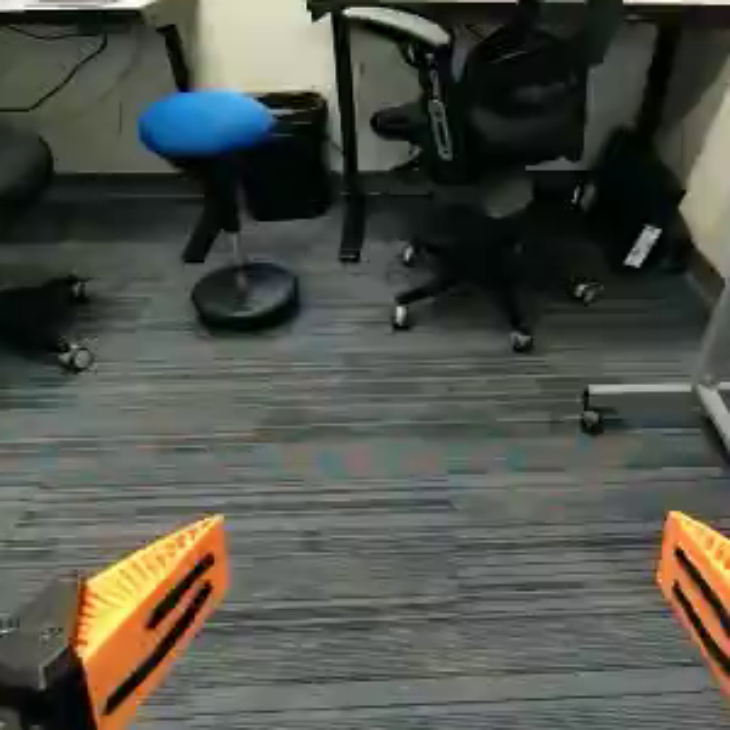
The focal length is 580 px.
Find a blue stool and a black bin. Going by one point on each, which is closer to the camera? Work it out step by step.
Blue stool: pixel (200, 130), depth ≈ 133.0 cm
Black bin: pixel (288, 181), depth ≈ 221.3 cm
Compare the depths: 133.0 < 221.3
Closer: blue stool
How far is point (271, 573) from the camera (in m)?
1.127
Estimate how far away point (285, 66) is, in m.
2.168
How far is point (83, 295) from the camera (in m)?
1.846
